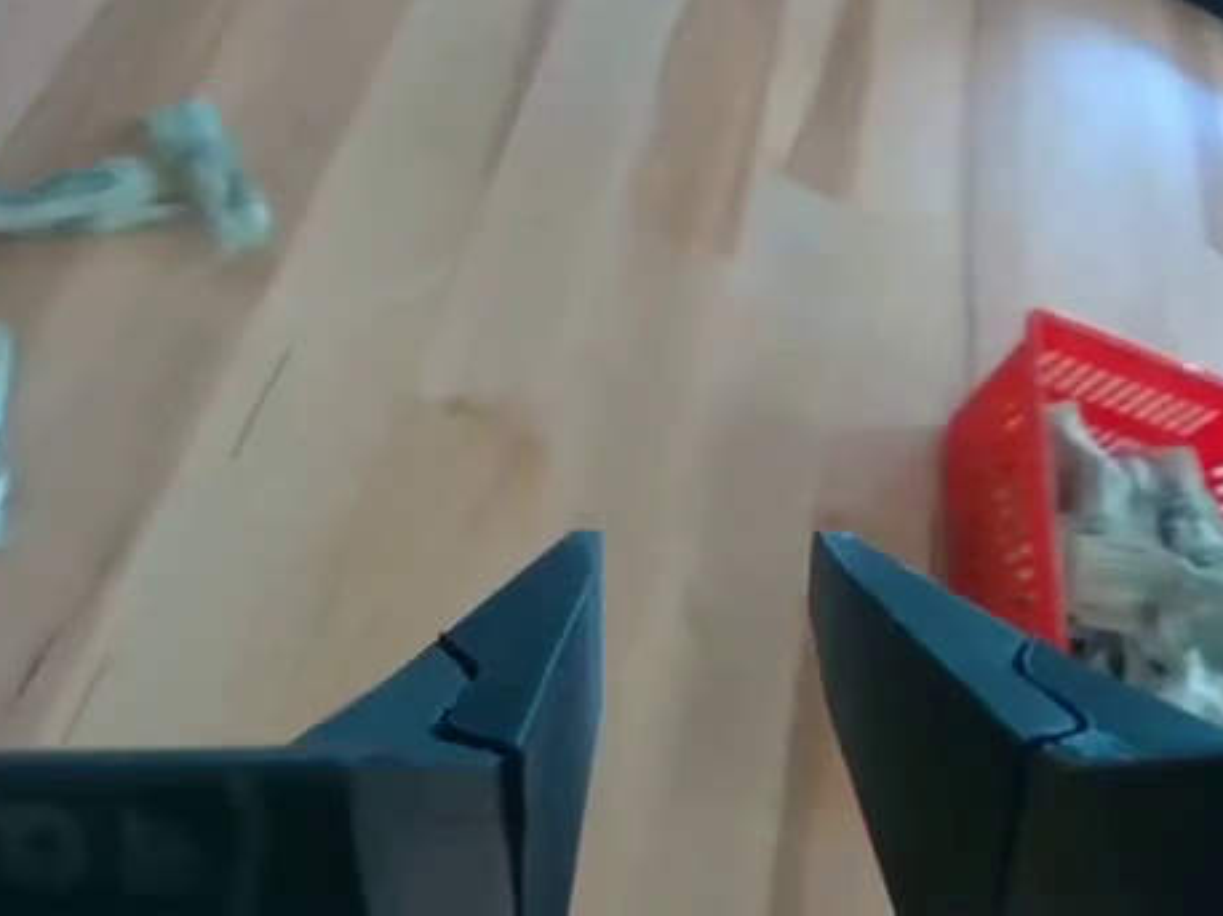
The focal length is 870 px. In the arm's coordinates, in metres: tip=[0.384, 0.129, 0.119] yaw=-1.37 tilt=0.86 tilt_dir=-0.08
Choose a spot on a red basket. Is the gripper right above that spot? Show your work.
Red basket: pixel (1157, 404)
Spot straight below the gripper: (531, 717)
Offset right in the image ≈ 0.202 m
Offset up in the image ≈ 0.106 m
Image right, in the arm's axes = (cos(yaw), sin(yaw)) = (cos(-1.37), sin(-1.37)) = (0.199, -0.980)
Image up, in the arm's axes = (-sin(yaw), cos(yaw)) = (0.980, 0.199)
Move = offset right * image right + offset up * image up = 0.202 * (0.199, -0.980) + 0.106 * (0.980, 0.199) = (0.144, -0.177) m
Target = tip + move = (0.384, 0.129) + (0.144, -0.177) = (0.528, -0.048) m
Distance to move = sqrt(0.144^2 + (-0.177)^2) = 0.228 m
Lined up (within 0.02 m)? 0.228 >= 0.02, so no
